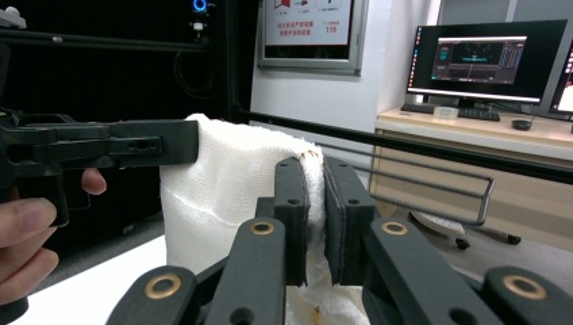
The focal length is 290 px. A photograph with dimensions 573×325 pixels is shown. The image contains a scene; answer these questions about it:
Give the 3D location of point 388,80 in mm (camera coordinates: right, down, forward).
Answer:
(487, -389, 1381)

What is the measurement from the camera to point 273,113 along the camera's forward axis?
171.3 centimetres

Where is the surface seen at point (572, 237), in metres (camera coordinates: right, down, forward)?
(1.039, 0.269, 1.058)

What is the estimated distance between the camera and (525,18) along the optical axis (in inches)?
55.26

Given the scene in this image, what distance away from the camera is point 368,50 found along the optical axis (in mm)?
1312

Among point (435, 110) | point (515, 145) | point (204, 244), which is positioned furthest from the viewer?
point (435, 110)

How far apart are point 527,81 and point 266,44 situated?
1.26 metres

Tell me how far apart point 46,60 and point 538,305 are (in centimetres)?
138.2

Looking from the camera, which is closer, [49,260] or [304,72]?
[49,260]

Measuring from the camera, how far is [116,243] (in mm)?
1571

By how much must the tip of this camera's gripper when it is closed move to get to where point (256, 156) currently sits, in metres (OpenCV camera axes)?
(-0.021, -0.011, 0.013)

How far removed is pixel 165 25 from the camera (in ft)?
4.33

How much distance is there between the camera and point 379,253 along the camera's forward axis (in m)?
0.07

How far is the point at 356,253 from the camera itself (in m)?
0.08

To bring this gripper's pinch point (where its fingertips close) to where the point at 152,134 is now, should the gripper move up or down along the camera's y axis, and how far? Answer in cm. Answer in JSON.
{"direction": "up", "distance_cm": 2.2}

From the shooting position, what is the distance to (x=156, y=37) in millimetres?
1296

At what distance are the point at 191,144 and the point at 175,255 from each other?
64mm

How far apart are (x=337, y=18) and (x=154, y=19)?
818 millimetres

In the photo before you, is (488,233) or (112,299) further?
(488,233)

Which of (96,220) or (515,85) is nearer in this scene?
(515,85)

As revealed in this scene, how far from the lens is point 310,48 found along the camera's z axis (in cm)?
147.3

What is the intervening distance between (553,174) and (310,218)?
1.00m

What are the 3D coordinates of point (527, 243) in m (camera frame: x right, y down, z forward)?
(1.344, 0.443, 1.613)

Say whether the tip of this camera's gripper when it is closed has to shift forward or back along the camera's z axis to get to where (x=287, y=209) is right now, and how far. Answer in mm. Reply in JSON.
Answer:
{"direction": "back", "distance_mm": 35}

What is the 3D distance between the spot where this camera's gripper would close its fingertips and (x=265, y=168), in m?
0.02

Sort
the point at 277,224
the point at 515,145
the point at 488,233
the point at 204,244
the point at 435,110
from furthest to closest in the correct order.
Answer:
the point at 488,233 > the point at 435,110 > the point at 515,145 > the point at 204,244 > the point at 277,224

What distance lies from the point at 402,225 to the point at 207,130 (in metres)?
0.11
